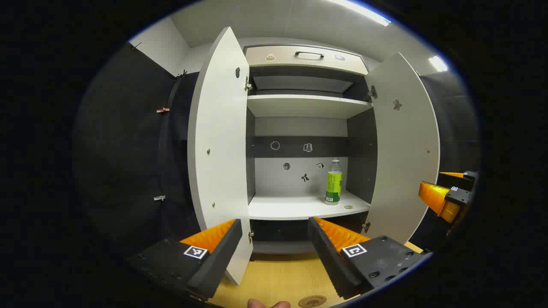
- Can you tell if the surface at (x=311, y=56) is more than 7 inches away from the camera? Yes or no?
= yes
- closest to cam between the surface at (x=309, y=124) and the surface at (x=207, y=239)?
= surface at (x=207, y=239)
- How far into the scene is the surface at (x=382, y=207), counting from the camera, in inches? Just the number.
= 12.5
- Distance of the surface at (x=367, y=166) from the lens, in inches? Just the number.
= 18.7
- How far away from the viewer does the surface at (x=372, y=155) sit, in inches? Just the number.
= 17.2
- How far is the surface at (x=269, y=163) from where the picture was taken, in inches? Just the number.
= 26.9
